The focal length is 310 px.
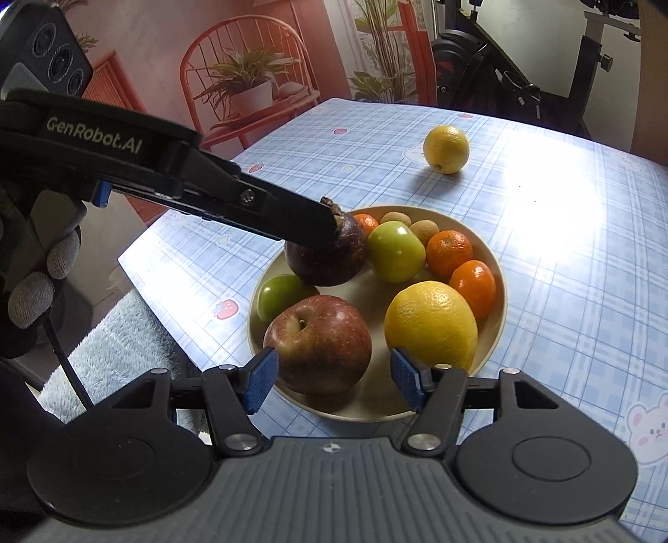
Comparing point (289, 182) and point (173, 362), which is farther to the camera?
point (289, 182)

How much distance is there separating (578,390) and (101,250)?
4.997 feet

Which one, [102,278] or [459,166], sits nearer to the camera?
[459,166]

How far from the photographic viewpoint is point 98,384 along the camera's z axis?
0.24 meters

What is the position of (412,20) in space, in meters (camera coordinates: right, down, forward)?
(0.311, -0.918, 0.823)

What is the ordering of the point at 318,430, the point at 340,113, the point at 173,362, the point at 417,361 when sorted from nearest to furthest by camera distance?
the point at 417,361 < the point at 318,430 < the point at 173,362 < the point at 340,113

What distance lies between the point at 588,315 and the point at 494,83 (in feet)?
3.56

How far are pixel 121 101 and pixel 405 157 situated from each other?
837 mm

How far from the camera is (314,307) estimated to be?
6.19 inches

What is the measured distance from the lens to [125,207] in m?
1.01

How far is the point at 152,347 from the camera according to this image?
0.933ft

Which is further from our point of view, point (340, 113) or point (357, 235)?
point (340, 113)

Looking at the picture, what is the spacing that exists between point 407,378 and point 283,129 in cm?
57.8

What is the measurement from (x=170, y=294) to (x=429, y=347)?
0.932 feet

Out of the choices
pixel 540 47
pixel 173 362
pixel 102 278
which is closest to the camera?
pixel 173 362

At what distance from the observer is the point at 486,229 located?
0.26 meters

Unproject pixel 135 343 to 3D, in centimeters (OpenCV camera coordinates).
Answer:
(-20.3, 7.3, 28.5)

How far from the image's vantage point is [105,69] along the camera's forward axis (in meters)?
0.58

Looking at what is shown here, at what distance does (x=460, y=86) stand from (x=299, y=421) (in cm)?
128.5

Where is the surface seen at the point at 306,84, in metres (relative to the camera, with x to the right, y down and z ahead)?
(-0.064, -0.613, 0.876)

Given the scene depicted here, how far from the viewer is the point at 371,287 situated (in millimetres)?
244

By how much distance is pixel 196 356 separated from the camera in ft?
0.84

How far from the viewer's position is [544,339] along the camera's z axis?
175 mm
